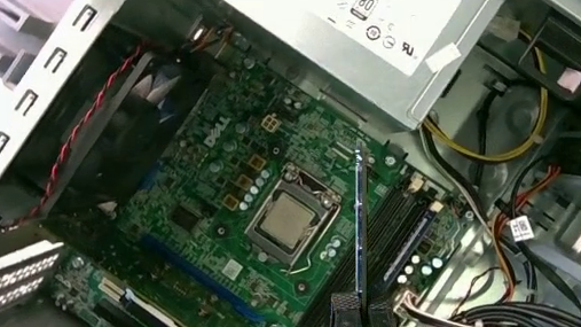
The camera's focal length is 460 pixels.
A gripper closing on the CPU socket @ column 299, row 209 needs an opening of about 48 mm.
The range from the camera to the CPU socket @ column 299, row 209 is 342 mm.
